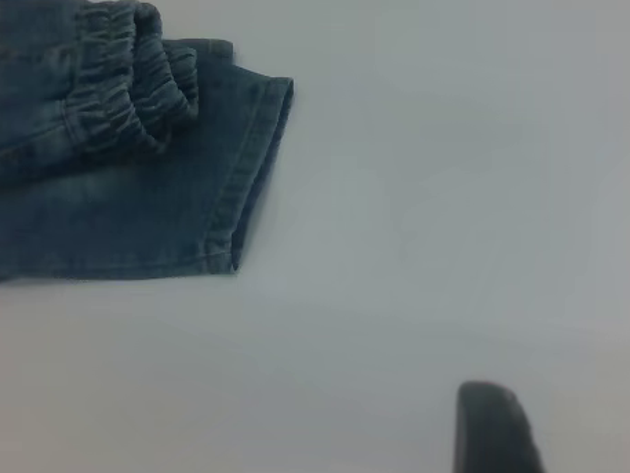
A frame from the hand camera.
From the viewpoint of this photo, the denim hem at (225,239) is fifty-four centimetres away.
